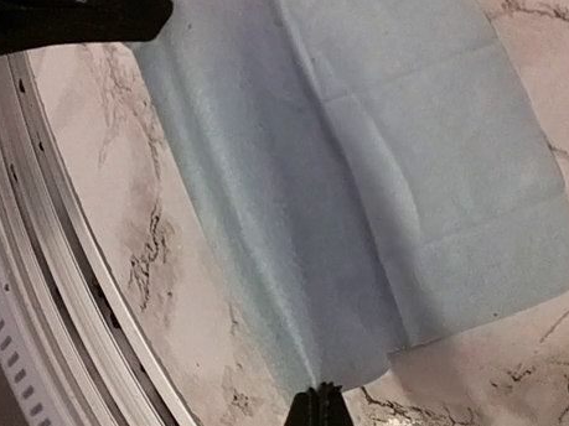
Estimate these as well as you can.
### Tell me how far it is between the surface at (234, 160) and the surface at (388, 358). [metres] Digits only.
0.077

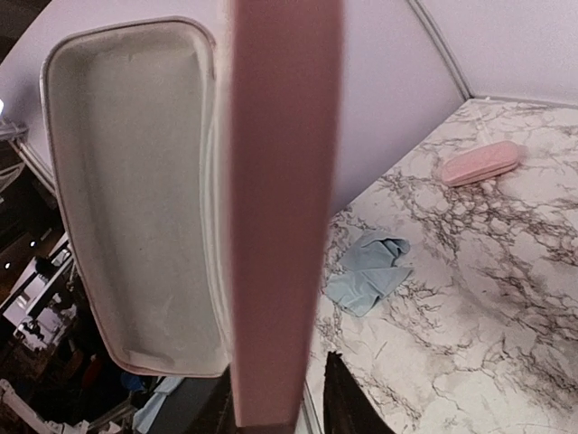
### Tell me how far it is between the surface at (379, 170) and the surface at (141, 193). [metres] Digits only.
0.767

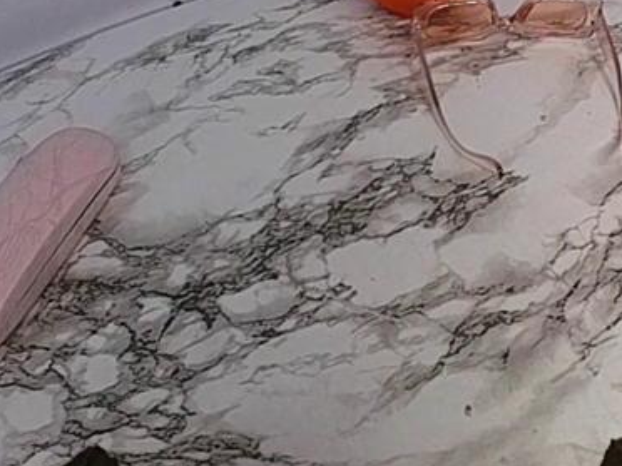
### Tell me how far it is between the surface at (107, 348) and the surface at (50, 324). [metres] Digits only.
0.042

